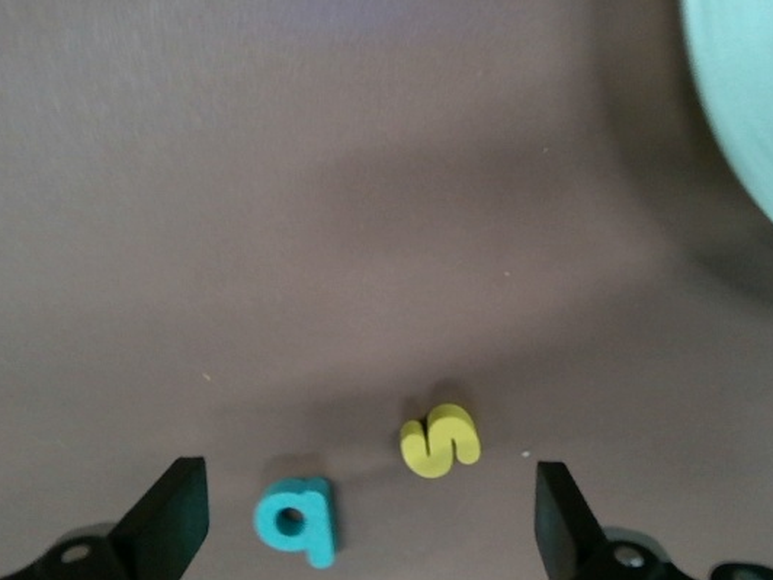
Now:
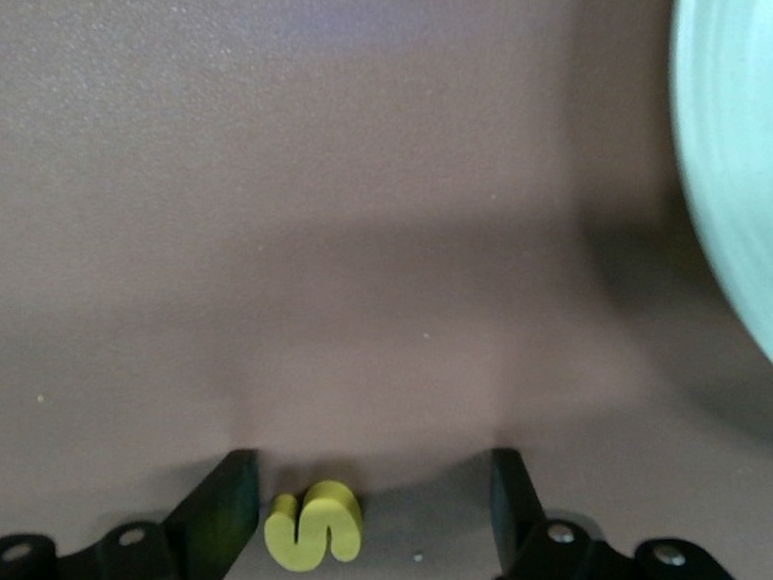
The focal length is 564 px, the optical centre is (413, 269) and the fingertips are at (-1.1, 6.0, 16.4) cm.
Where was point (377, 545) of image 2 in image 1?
[493, 447]
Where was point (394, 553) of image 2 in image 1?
[507, 451]
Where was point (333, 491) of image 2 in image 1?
[450, 410]
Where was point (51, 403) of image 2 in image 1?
[215, 379]
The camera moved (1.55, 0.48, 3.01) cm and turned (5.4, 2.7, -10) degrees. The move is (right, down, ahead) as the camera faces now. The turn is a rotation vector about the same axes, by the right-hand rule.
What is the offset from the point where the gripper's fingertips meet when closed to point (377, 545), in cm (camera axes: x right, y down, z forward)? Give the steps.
Same point in image 1: (493, 447)
Lens distortion: small
With the camera's turn undone = (493, 447) rotated by (-5.4, -2.7, 10) degrees = (431, 516)
Parallax in x = 431 − 377 = 54 px
Pixels from centre = 431 − 413 = 18 px
Depth = (focal length × move right − pixels from centre × move ahead) ÷ parallax = (564 × 1.55 − 18 × 3.01) ÷ 54 = (874.2 − 54.18) ÷ 54 = 820.02 ÷ 54 = 15.2 cm
Right of the camera = (x − centre x) × depth ÷ focal length = (377 − 413) × 15.2 ÷ 564 = -1.0 cm
Down from the camera = (y − centre y) × depth ÷ focal length = (545 − 269) × 15.2 ÷ 564 = 7.4 cm
Offset = (right, down, depth) − fingertips = (-1.0, 7.4, 15.2) − (-1.1, 6.0, 16.4) = (0.1, 1.4, -1.2) cm
Would closing now pinch that exact spot? maybe
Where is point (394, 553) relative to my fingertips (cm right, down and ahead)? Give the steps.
Same point in image 1: (507, 451)
Lens distortion: small
With the camera's turn undone = (507, 451) rotated by (-5.4, -2.7, 10) degrees = (444, 522)
Parallax in x = 444 − 394 = 50 px
Pixels from centre = 444 − 413 = 31 px
Depth = (focal length × move right − pixels from centre × move ahead) ÷ parallax = (564 × 1.55 − 31 × 3.01) ÷ 50 = (874.2 − 93.31) ÷ 50 = 780.89 ÷ 50 = 15.6 cm
Right of the camera = (x − centre x) × depth ÷ focal length = (394 − 413) × 15.6 ÷ 564 = -0.5 cm
Down from the camera = (y − centre y) × depth ÷ focal length = (553 − 269) × 15.6 ÷ 564 = 7.9 cm
Offset = (right, down, depth) − fingertips = (-0.5, 7.9, 15.6) − (-1.1, 6.0, 16.4) = (0.6, 1.9, -0.8) cm
Would closing now pinch that exact spot? no
